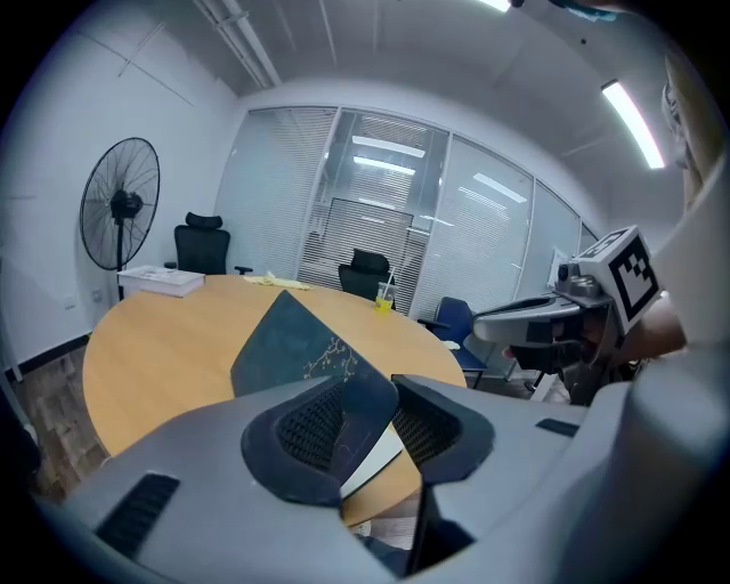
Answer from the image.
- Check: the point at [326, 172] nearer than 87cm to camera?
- No.
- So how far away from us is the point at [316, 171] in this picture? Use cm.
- 129.7cm.
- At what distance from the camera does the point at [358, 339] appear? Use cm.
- 43.4cm from the camera.
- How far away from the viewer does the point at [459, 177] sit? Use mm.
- Around 1294mm.
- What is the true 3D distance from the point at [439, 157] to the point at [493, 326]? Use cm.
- Roughly 179.5cm.
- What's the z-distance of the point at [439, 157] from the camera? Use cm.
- About 128.8cm.
